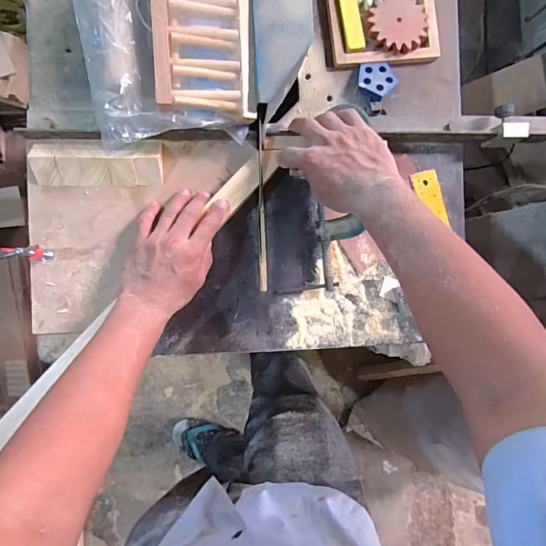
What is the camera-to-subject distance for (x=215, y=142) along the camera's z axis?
0.547 metres

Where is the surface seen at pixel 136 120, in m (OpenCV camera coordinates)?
(-0.161, -0.179, 0.472)

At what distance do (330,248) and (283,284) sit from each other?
8.4 cm

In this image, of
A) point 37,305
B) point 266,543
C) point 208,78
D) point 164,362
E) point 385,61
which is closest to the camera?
point 266,543

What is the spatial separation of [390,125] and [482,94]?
0.541 metres

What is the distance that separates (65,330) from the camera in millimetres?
527

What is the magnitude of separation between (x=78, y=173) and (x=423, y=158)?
48.0 cm

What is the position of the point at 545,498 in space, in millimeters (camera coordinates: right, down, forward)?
(145, 120, 211)

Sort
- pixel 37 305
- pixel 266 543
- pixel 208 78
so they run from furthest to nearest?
pixel 37 305 > pixel 208 78 > pixel 266 543

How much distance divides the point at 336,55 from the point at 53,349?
556mm

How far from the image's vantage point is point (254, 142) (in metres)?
0.539

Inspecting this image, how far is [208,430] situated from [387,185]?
3.568 feet

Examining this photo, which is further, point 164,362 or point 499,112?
point 164,362

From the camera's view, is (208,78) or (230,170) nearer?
(208,78)

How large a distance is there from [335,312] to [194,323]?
199mm

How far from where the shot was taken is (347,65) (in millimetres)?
568

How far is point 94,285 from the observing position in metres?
0.530

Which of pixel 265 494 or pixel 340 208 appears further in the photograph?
pixel 265 494

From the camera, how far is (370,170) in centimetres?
44.3

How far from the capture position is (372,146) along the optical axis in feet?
1.487

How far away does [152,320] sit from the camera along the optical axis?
0.450 metres

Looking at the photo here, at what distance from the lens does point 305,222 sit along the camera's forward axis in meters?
0.567

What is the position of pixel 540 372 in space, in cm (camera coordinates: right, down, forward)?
(17.3, 6.4, 25.7)
